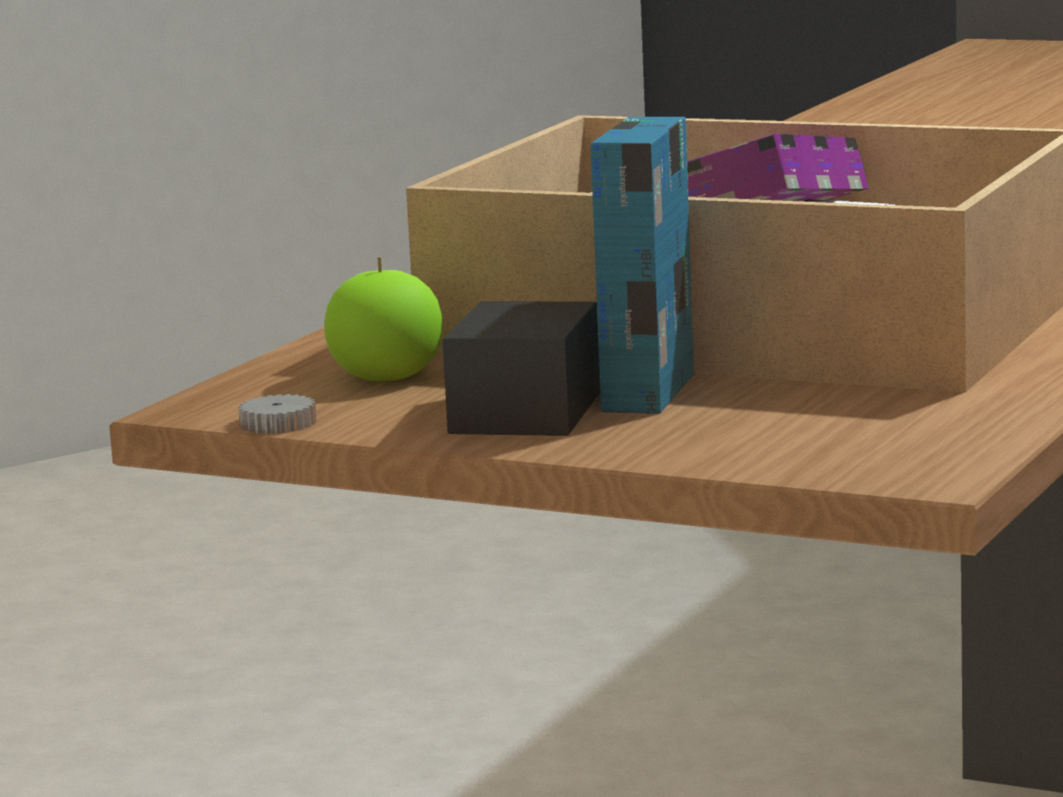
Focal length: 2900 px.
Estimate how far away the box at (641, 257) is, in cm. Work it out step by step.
True size ≈ 19.5 cm
Endpoints: (637, 117), (647, 413)
Apparent size = √((647 − 637)² + (413 − 117)²) = 296 px
Distance from the camera = focal length × true size ÷ apparent size = 2900 × 19.5 ÷ 296 = 191.0 cm
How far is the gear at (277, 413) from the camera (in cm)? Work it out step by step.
True size ≈ 4.9 cm
Endpoints: (240, 416), (316, 411)
Apparent size = √((316 − 240)² + (416 − 411)²) = 76 px
Distance from the camera = focal length × true size ÷ apparent size = 2900 × 4.9 ÷ 76 = 187.0 cm
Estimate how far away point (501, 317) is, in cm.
187.2
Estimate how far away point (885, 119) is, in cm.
289.2
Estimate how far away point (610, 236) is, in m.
1.841
